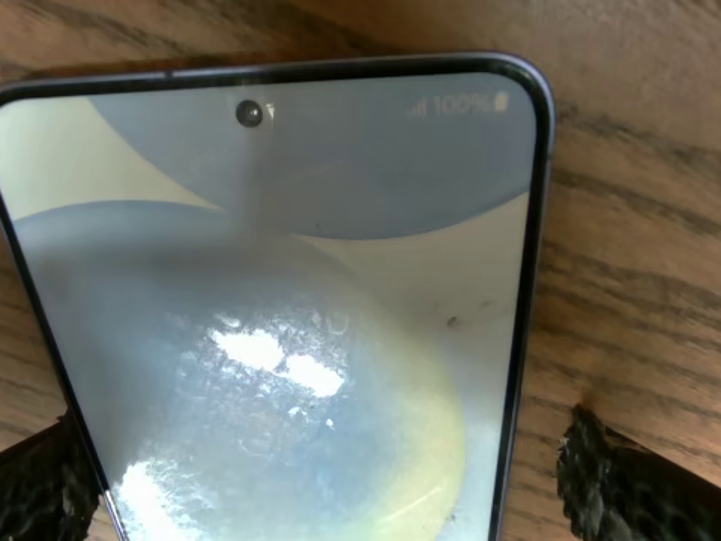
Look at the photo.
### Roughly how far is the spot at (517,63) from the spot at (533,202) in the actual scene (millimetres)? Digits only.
19

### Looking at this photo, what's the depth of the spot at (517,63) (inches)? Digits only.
2.6

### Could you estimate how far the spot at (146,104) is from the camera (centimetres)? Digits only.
6.5

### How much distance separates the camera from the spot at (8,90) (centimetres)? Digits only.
6.5

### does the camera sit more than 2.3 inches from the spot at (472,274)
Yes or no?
Yes

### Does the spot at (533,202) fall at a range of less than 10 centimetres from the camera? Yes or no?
Yes

